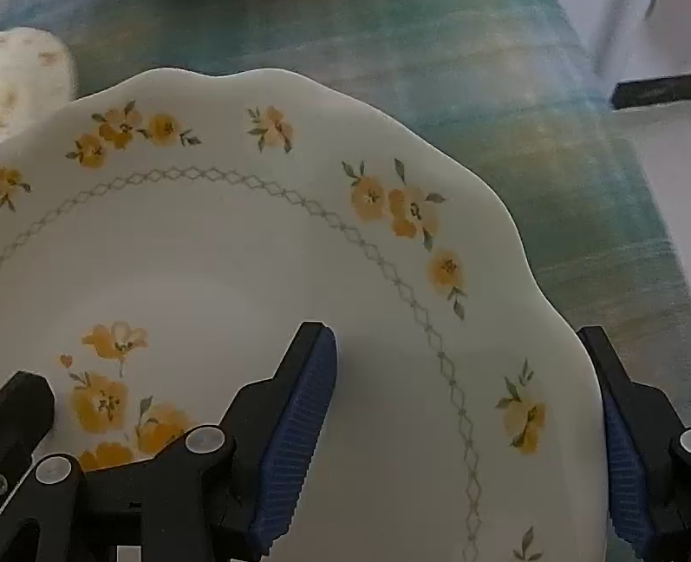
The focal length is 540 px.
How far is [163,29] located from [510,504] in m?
0.273

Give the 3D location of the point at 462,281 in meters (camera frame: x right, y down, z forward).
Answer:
(0.024, 0.000, 0.110)

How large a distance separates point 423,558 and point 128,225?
4.66 inches

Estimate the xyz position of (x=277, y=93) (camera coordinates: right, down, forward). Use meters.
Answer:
(-0.019, -0.048, 0.133)

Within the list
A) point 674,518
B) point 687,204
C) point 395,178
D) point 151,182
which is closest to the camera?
point 674,518

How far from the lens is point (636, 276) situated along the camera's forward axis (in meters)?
0.166

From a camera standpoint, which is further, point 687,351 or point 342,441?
point 687,351

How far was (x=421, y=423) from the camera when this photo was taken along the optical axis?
0.371 feet

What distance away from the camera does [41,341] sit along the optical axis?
147 millimetres

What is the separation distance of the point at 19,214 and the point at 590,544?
0.175 meters

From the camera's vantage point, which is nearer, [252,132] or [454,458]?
[454,458]

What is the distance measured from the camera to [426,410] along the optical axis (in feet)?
0.372

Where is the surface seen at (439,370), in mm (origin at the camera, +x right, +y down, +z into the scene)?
(20, 20, 113)

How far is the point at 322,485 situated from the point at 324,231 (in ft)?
0.201

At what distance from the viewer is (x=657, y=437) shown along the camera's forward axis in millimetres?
75

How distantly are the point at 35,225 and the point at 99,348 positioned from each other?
0.046 metres

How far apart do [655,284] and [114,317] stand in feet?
0.576

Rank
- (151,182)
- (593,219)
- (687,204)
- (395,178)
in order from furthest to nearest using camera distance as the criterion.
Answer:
(687,204), (593,219), (151,182), (395,178)

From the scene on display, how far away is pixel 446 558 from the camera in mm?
99

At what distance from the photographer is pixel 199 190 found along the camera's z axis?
0.147 meters

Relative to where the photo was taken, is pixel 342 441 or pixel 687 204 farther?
pixel 687 204

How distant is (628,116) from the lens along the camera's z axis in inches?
38.61

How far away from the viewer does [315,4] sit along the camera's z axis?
24.1 centimetres
